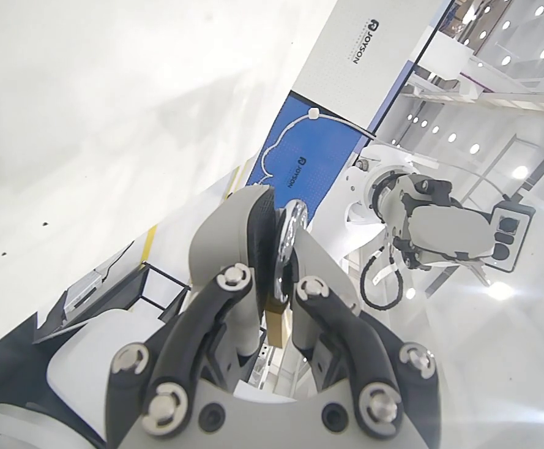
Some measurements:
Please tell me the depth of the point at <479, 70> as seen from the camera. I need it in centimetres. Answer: 651.3 centimetres.
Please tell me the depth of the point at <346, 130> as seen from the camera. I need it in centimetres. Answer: 306.9 centimetres.
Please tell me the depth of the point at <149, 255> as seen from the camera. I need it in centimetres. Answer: 241.6 centimetres.
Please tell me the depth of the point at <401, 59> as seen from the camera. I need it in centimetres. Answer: 260.3 centimetres.
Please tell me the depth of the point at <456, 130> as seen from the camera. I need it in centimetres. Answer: 772.1 centimetres.
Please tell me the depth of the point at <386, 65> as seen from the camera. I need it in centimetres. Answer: 266.9 centimetres.
